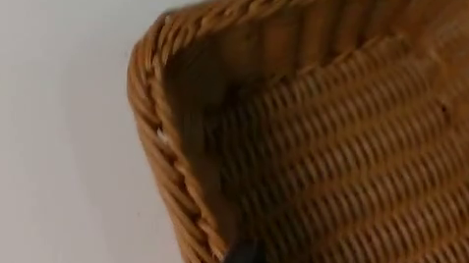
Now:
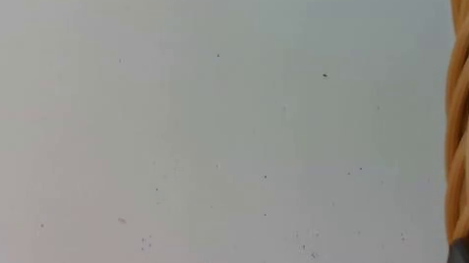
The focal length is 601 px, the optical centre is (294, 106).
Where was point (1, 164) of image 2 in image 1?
out of view
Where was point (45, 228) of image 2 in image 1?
out of view
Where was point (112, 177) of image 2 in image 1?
out of view
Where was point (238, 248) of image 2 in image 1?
out of view
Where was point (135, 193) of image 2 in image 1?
out of view
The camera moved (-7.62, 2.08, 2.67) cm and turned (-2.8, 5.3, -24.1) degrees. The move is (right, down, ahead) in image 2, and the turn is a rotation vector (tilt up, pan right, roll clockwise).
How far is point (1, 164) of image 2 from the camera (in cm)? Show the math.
Same point in image 1: out of view, so can't triangulate
Estimated depth ≈ 22.6 cm
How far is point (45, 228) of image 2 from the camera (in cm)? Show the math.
Same point in image 1: out of view, so can't triangulate
Estimated depth ≈ 23.1 cm
